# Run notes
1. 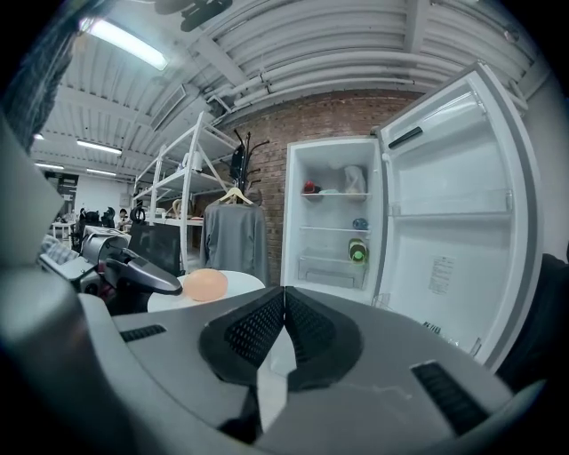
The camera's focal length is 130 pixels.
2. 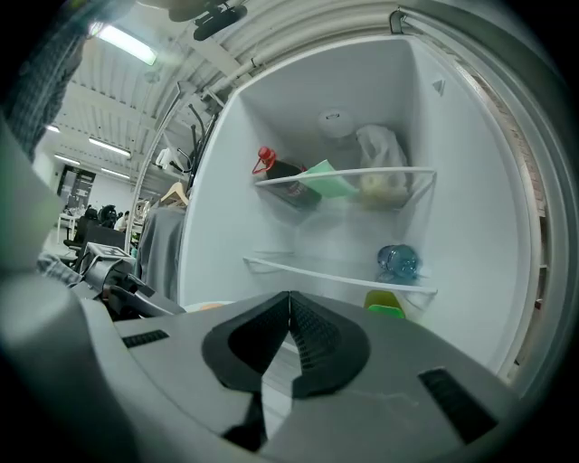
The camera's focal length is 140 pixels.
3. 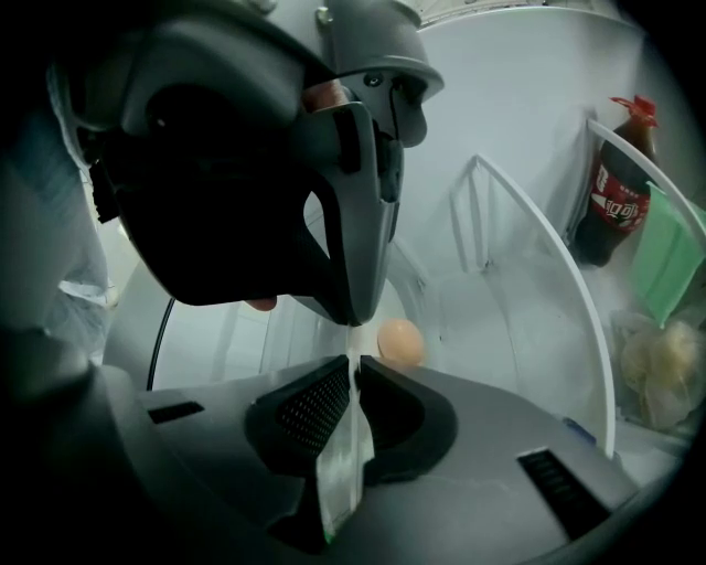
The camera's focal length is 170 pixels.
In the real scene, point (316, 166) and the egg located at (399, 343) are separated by 15 centimeters, point to point.
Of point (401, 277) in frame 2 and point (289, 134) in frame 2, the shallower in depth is point (401, 277) in frame 2.
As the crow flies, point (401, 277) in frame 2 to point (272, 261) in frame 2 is 36 centimeters.
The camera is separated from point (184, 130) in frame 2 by 84 centimeters.
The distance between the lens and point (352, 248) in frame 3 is 8 centimeters.
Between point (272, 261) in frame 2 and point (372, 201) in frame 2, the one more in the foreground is point (372, 201) in frame 2.
